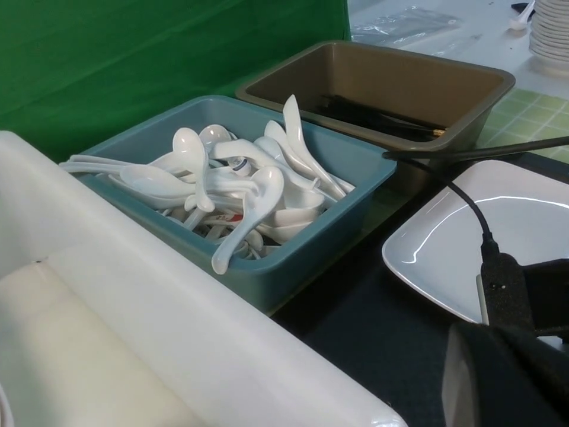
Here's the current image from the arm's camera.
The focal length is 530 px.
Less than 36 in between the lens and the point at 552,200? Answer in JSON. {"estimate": true}
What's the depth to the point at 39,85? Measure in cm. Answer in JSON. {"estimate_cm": 56.3}
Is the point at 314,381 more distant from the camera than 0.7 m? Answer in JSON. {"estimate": false}
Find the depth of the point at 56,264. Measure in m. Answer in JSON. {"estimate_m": 0.544}
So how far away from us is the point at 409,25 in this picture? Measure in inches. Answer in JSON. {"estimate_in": 44.0}
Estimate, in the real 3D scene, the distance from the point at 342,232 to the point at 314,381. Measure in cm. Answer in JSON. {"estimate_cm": 26.5}
